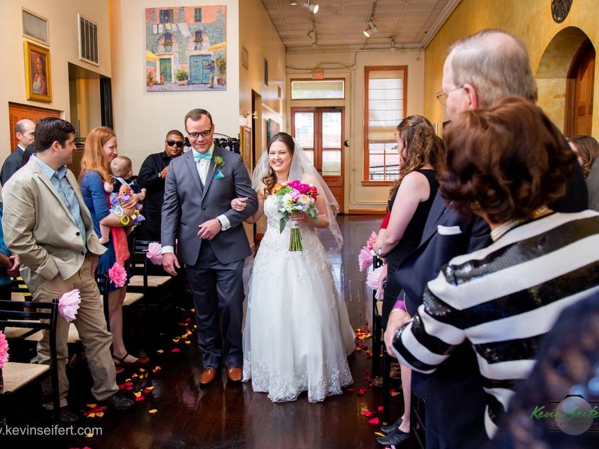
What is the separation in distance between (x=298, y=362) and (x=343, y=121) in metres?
12.0

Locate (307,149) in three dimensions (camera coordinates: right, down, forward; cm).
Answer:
(23, -220, 1459)

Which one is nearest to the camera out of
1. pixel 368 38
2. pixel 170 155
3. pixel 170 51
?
pixel 170 155

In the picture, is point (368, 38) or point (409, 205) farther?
point (368, 38)

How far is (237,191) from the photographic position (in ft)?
11.7

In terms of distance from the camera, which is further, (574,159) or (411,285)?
(411,285)

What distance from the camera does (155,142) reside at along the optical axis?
7684mm

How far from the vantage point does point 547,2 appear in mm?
5573

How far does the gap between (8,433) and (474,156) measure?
2549mm

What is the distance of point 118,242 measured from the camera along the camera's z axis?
3.70m

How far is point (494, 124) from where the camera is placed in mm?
891

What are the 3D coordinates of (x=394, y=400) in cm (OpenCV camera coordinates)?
(62, 116, 327)

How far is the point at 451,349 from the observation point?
3.31 feet

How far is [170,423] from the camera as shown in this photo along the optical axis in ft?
9.52

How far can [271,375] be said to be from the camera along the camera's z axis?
3.21 meters

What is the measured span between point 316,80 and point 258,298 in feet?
39.4

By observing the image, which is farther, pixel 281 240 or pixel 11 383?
pixel 281 240

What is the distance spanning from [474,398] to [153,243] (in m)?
3.23

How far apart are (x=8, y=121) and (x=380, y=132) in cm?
1075

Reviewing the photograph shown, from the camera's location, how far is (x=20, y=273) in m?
2.80

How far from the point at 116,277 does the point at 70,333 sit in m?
0.47

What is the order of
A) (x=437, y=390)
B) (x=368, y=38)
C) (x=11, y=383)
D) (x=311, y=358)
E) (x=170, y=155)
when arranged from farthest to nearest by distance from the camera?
1. (x=368, y=38)
2. (x=170, y=155)
3. (x=311, y=358)
4. (x=11, y=383)
5. (x=437, y=390)

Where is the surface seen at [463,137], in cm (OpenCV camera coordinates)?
(30, -16, 92)
